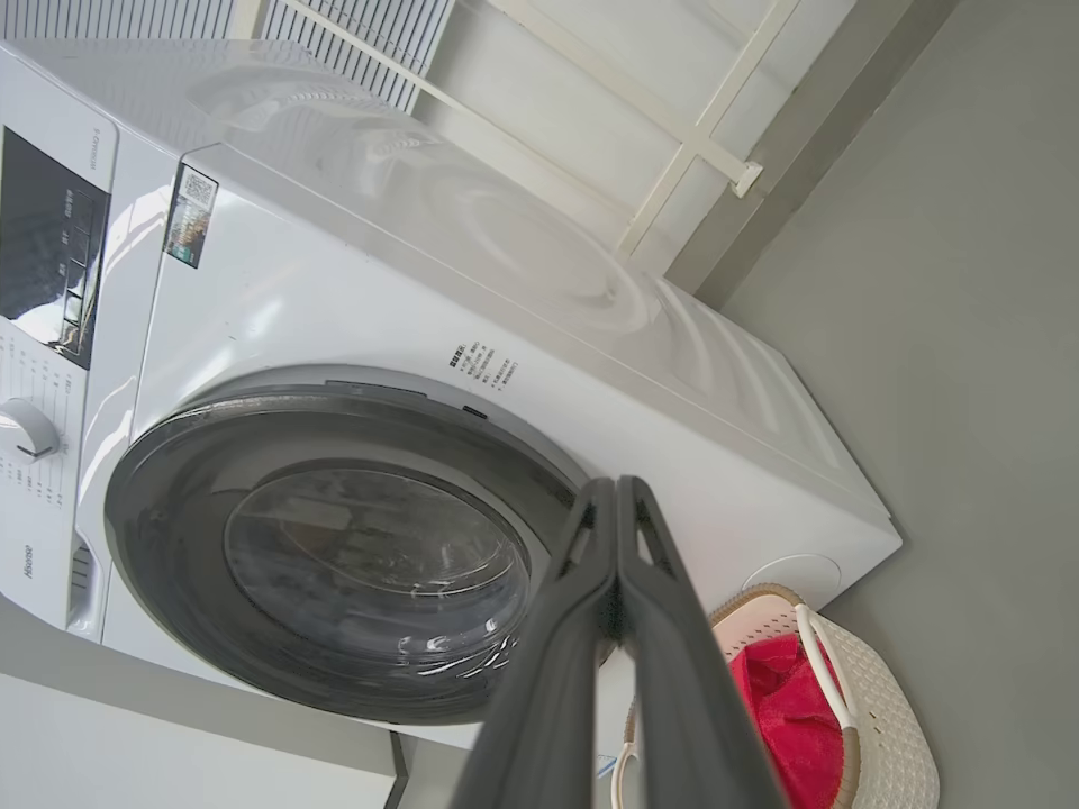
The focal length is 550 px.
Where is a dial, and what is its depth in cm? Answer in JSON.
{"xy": [21, 430], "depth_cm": 44.2}
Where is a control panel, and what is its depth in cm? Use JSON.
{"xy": [48, 248], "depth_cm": 38.2}
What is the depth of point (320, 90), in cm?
58.3
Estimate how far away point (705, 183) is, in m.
1.15
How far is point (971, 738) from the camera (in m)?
0.42
